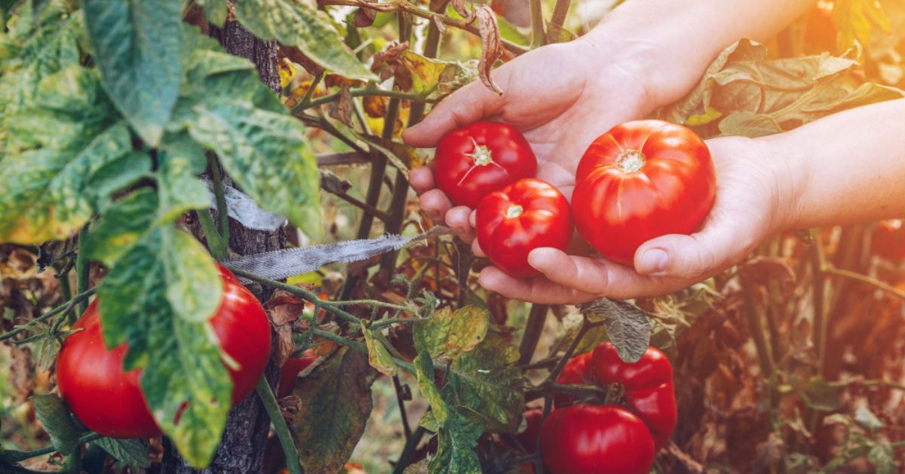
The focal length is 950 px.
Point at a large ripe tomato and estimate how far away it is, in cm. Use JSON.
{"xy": [123, 389], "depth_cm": 45.3}
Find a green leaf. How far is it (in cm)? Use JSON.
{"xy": [170, 334], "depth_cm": 37.5}
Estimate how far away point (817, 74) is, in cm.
67.3
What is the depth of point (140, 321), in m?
0.373
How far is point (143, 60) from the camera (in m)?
0.383
